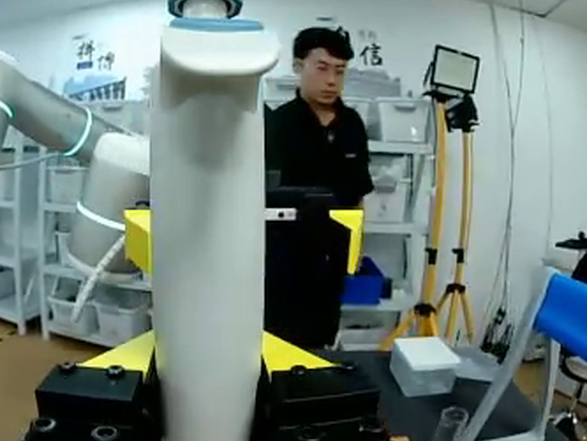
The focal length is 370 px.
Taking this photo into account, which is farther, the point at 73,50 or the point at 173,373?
the point at 73,50

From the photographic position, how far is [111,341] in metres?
2.025

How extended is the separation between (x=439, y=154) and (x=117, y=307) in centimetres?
199.4

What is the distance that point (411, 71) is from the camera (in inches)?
93.53

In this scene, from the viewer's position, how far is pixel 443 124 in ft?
5.815

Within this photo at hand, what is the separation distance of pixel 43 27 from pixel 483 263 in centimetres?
409.2

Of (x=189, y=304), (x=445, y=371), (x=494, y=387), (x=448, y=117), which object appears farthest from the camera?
(x=448, y=117)

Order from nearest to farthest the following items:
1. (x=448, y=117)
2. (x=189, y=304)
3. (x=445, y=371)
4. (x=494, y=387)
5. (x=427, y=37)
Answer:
1. (x=189, y=304)
2. (x=494, y=387)
3. (x=445, y=371)
4. (x=448, y=117)
5. (x=427, y=37)

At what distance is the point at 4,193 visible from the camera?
6.489ft

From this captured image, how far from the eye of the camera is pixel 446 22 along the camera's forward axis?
2.336m

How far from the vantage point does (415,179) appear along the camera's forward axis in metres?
2.285

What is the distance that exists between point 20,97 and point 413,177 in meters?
2.207

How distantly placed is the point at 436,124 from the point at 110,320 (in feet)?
7.098

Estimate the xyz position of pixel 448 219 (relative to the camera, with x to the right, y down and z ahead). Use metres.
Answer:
(1.071, 0.006, 2.395)

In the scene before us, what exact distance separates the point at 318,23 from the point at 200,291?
2695 mm

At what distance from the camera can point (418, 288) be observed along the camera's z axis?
2.297 m

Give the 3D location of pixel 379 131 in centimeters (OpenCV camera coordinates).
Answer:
(48.3, -47.0, 195.3)

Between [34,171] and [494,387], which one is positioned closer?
[494,387]

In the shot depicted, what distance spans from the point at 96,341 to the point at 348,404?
2.425 metres

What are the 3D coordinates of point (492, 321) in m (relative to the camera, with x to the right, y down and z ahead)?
(1.542, 0.759, 2.457)

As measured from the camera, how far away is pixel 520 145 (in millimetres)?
2392

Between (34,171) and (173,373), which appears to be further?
(34,171)

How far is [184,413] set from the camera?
0.072 metres
